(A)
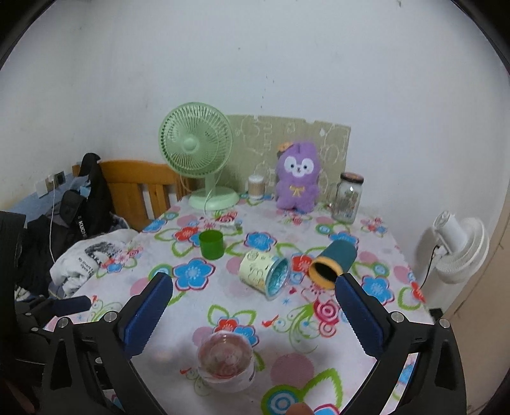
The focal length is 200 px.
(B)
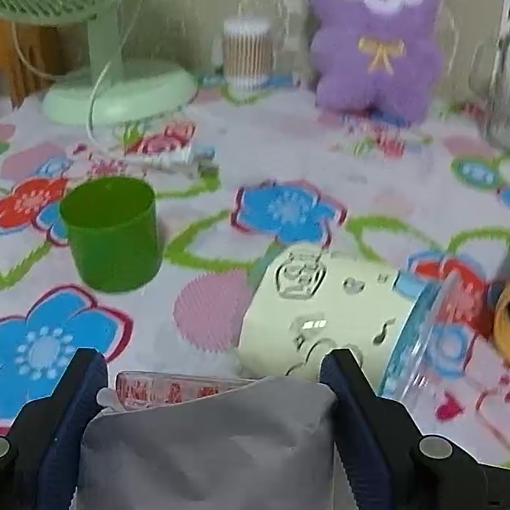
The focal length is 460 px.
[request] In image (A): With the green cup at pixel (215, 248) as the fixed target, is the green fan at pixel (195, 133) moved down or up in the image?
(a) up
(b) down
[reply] b
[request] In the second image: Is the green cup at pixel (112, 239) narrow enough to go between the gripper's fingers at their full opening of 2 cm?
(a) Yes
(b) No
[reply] b
